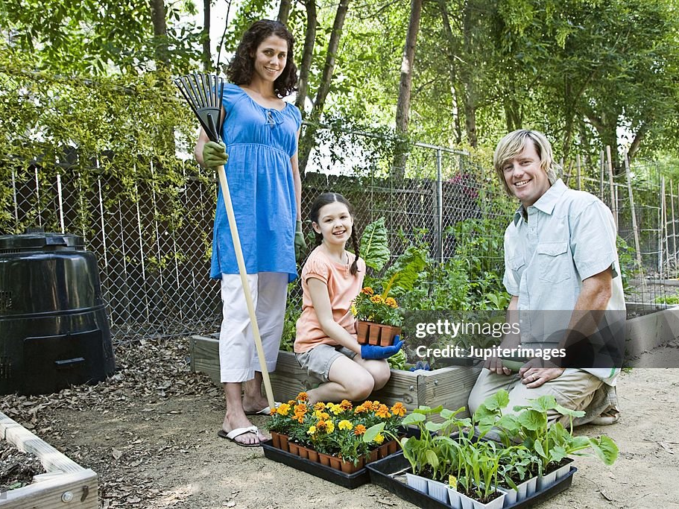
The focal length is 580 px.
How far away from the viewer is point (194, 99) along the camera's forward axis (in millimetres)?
2436

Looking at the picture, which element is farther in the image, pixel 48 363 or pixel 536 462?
pixel 48 363

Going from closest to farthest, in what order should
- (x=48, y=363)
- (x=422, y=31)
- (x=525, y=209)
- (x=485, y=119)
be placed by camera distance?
(x=525, y=209) < (x=48, y=363) < (x=422, y=31) < (x=485, y=119)

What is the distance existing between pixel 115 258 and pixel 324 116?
6.66 ft

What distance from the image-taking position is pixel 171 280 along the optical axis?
462 cm

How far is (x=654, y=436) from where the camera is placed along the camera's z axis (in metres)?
2.43

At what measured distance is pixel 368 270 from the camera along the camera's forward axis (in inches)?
178

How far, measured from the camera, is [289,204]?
2727mm

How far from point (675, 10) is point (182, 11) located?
6400mm

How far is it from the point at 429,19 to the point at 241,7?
12.5 feet

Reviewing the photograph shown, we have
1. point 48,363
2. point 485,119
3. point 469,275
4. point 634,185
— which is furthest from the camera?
point 485,119

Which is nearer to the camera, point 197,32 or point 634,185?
point 197,32

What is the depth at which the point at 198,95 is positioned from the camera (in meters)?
2.42

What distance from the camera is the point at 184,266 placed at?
465 centimetres

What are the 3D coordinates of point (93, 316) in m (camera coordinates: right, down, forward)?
(-1.34, 0.34, 3.14)

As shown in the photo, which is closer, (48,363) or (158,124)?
(48,363)

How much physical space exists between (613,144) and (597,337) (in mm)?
8726

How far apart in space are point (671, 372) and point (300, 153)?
10.0ft

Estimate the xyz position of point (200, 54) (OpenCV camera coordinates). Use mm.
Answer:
(-1180, -1707, 4911)

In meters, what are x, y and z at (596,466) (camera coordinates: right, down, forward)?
(0.92, 0.76, 2.08)

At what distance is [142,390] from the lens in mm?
3205

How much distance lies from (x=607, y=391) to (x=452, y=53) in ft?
22.6

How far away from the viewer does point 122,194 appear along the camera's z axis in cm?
415
